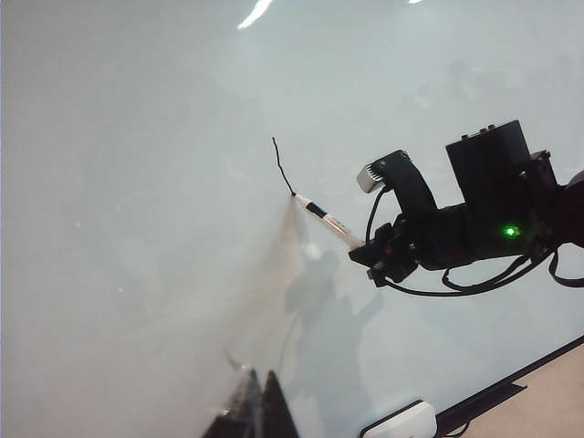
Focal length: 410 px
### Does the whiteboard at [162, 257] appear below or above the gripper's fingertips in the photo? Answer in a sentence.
The whiteboard at [162, 257] appears above the gripper's fingertips in the photo.

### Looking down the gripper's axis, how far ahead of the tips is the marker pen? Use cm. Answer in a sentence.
Only counting the approach direction, the marker pen is forward of the fingertip plane by 37.3 centimeters.

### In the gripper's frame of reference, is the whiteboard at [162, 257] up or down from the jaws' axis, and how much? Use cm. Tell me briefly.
The gripper should go 19.9 centimeters down.

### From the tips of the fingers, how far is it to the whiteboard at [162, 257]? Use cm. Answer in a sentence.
The Euclidean distance from the gripper fingertips to the whiteboard is 42.6 centimeters.

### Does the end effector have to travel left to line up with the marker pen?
No

